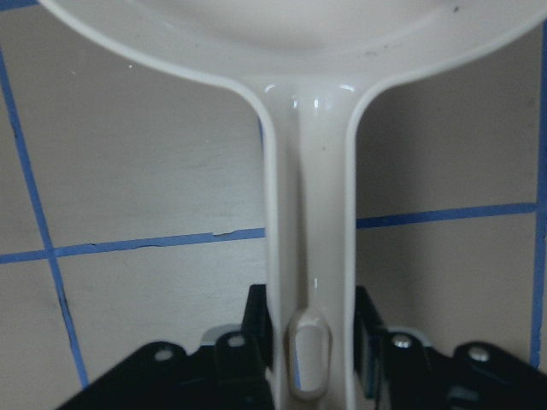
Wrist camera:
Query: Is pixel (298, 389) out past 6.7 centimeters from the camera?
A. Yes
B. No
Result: A
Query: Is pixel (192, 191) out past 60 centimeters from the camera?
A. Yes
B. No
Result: B
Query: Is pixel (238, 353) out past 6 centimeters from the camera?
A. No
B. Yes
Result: B
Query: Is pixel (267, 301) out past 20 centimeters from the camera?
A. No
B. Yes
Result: A
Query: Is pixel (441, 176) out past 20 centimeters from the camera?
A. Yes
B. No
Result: A
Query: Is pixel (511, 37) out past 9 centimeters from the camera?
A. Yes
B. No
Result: A
